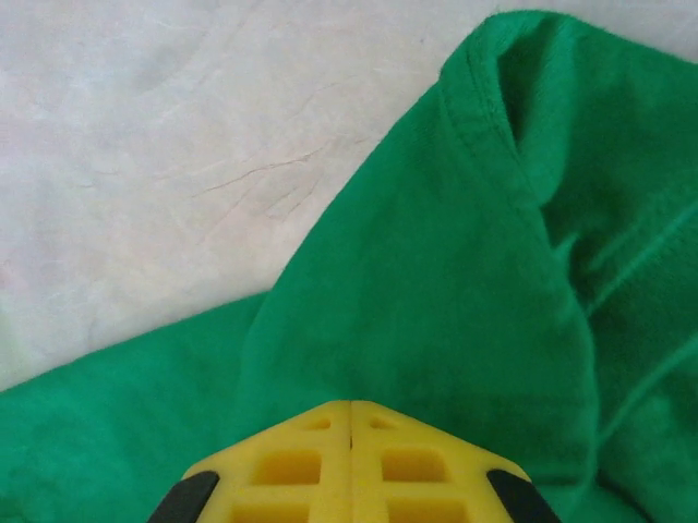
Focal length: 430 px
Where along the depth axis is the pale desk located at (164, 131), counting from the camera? 6.3 inches
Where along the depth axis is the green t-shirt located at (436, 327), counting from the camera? 4.1 inches
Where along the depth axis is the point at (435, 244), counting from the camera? 3.9 inches
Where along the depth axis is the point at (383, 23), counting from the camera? 4.4 inches
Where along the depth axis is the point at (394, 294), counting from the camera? 4.3 inches
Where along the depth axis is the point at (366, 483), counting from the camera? 2.3 inches
